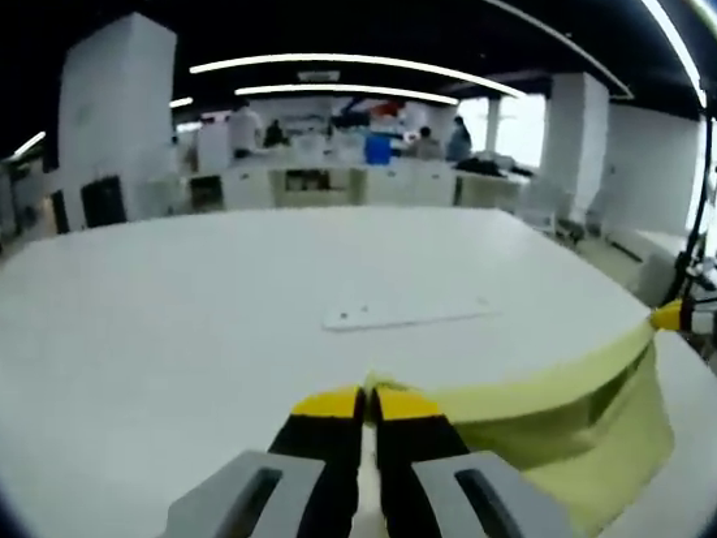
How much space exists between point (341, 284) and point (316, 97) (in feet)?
20.62

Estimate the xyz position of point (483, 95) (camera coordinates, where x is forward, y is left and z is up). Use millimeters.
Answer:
(4836, -2757, 3873)

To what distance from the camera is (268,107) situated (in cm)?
524.0

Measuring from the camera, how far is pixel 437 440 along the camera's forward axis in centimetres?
7.1

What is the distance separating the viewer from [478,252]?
2.001 ft

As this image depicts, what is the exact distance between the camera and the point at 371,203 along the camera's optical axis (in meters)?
2.22

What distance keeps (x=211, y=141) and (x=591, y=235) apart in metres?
4.08

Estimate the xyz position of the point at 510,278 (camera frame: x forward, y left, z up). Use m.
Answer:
(0.499, -0.306, -0.018)

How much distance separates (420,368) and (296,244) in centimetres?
41.1

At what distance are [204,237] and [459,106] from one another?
6.55 m

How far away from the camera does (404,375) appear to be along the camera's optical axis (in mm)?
287

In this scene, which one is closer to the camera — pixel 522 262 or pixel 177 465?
pixel 177 465

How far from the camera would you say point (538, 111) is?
360.9cm

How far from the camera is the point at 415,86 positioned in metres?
5.25

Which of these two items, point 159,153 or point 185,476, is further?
point 159,153

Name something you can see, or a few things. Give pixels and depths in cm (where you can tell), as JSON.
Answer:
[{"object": "yellow garment", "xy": [549, 414]}, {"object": "white table", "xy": [172, 330], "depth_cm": 32.5}, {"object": "flat white strip", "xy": [406, 313], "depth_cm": 39.4}]

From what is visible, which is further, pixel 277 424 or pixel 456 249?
pixel 456 249

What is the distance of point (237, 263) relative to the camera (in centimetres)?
51.7
